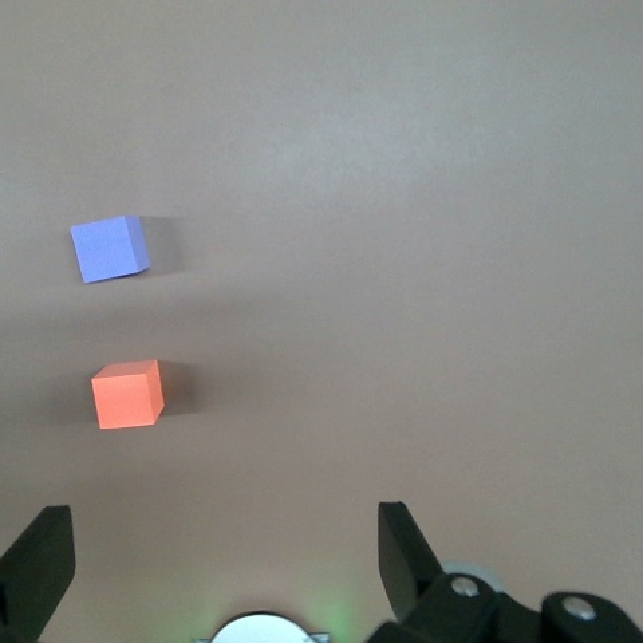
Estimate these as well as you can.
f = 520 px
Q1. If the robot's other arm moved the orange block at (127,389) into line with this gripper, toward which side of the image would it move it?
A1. right

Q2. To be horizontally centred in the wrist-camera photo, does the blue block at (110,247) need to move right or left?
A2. right

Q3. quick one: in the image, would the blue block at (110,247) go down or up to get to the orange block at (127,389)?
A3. down

